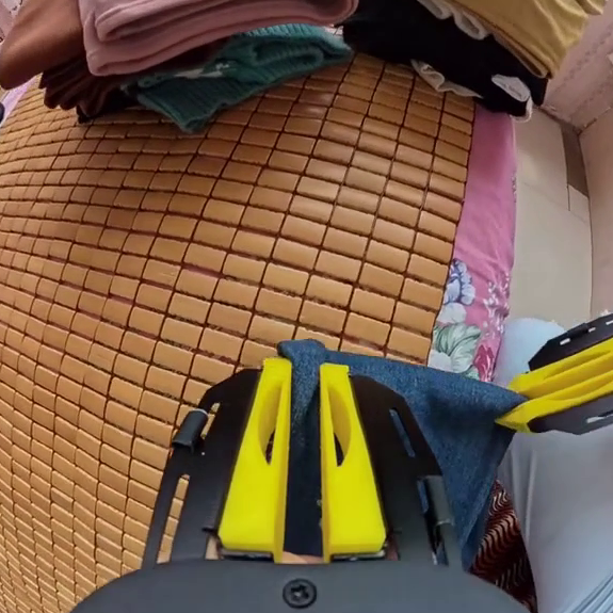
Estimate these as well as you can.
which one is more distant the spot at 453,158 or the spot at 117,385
The spot at 453,158
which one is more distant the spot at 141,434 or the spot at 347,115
The spot at 347,115
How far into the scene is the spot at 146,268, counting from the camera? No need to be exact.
270 mm
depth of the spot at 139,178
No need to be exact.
293 mm
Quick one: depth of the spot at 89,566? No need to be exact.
210 mm
